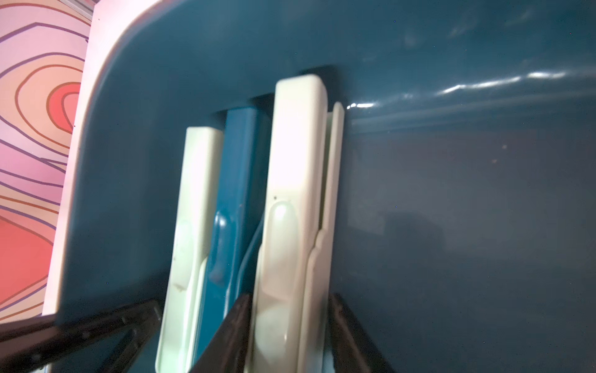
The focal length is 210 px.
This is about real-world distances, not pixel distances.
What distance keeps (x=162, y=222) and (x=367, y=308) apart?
0.128 m

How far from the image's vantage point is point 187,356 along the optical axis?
0.109m

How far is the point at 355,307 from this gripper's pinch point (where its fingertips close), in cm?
3.4

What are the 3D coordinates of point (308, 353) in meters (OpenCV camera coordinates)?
(0.007, 0.063, 0.084)

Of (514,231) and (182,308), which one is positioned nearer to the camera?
(514,231)

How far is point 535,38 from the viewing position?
0.212ft

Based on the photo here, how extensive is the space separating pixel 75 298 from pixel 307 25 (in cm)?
15.3

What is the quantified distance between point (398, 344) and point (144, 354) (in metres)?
0.139

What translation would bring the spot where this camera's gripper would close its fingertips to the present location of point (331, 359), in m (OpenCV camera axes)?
(0.019, 0.025, 0.003)

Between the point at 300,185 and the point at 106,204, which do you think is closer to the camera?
the point at 300,185

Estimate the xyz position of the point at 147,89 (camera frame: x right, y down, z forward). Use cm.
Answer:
(-6.7, -4.3, 9.9)

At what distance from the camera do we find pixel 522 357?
7.6cm

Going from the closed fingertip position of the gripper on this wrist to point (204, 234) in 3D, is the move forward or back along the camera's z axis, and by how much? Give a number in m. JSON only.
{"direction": "forward", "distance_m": 0.025}

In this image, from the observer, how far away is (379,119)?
10.2cm

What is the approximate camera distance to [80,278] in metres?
0.102

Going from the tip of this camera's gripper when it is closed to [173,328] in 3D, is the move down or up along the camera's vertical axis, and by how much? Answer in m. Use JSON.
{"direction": "down", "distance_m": 0.022}

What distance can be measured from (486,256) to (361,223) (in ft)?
0.156

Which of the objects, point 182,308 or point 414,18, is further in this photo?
point 182,308

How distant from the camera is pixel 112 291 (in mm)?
113

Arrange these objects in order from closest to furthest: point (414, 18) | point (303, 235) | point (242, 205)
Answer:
point (414, 18) < point (303, 235) < point (242, 205)

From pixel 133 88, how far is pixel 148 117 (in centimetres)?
1.5

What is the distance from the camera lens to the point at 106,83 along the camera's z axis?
0.091 metres

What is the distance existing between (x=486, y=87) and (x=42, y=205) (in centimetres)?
57.7

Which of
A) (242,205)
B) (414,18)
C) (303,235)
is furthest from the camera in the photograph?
(242,205)

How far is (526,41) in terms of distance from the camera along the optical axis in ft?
0.215

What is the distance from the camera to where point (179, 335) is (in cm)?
11.2

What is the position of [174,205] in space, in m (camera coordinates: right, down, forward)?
(-0.076, 0.012, 0.138)
